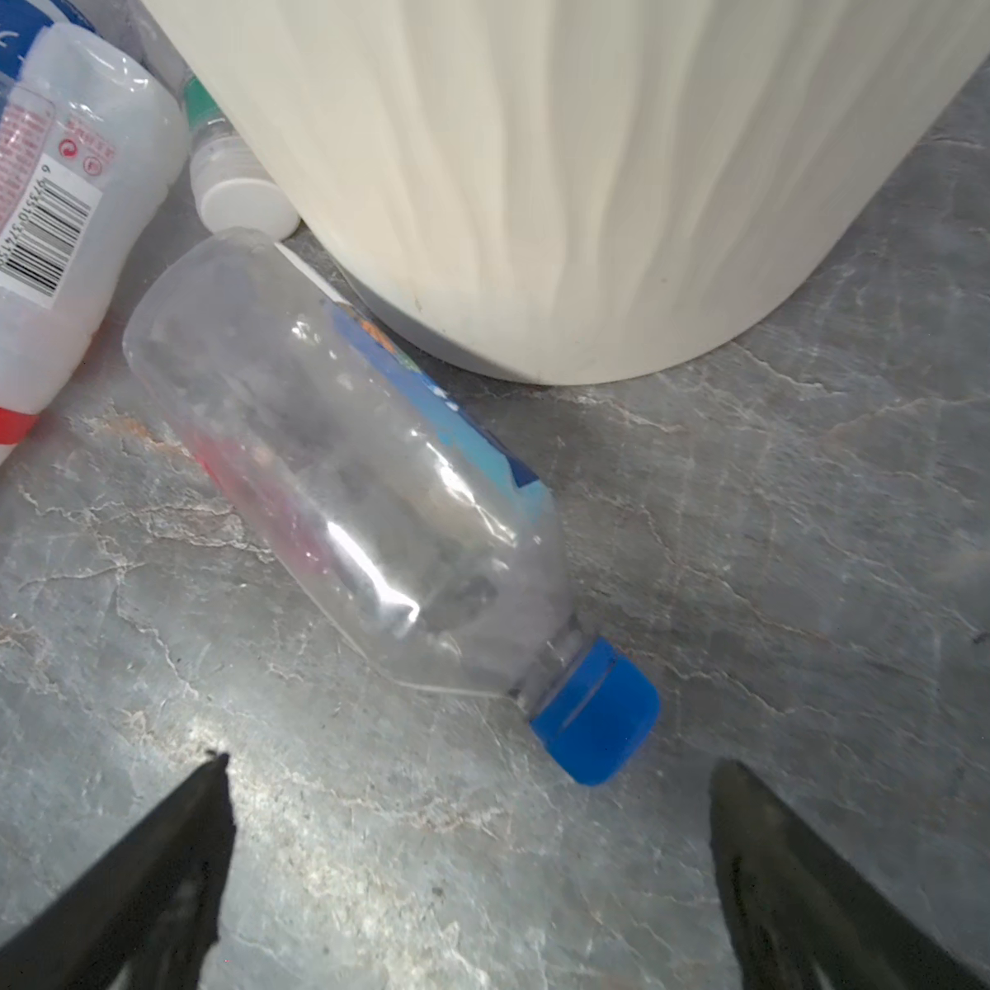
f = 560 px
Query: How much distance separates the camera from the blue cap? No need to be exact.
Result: Around 5 inches.
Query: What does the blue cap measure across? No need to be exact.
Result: Around 1 inch.
